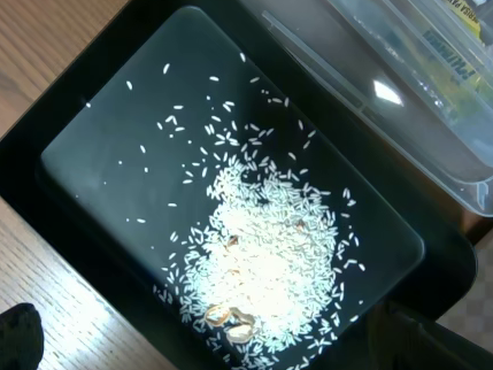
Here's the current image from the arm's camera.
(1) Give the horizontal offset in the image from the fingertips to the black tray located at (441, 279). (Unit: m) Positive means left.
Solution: -0.161
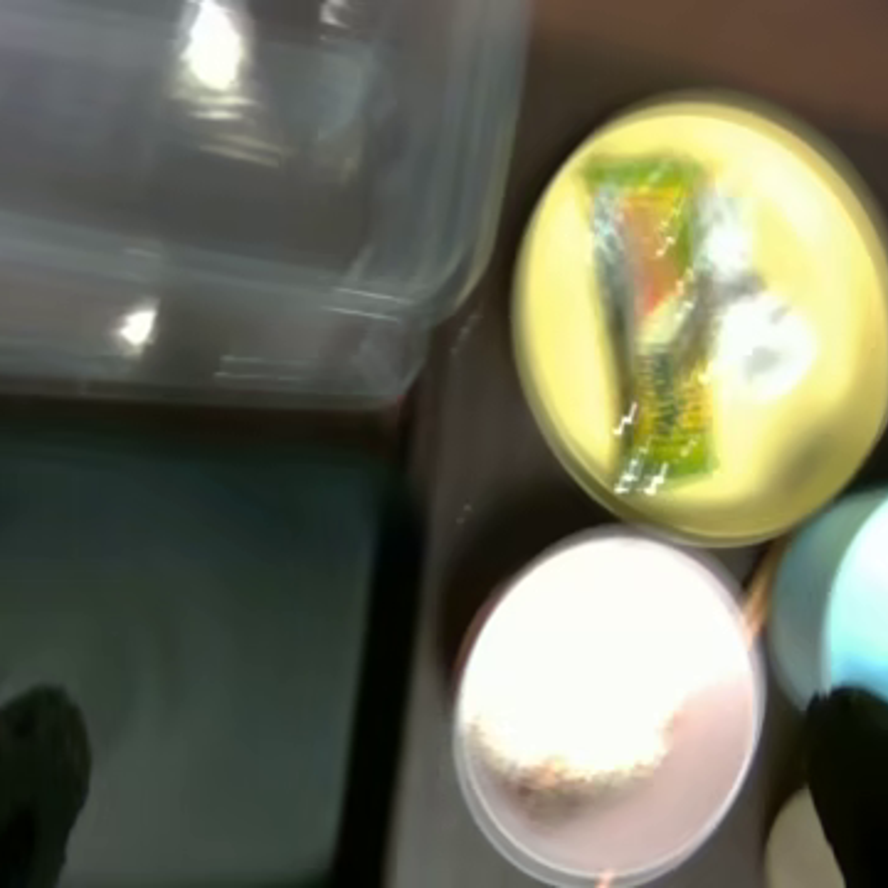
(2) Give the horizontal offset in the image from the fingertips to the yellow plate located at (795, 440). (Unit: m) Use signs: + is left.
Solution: -0.162
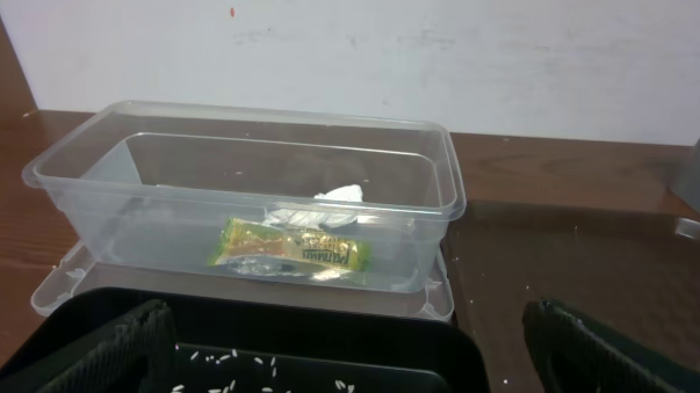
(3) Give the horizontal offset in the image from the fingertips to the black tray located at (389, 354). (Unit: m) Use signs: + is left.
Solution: -0.029
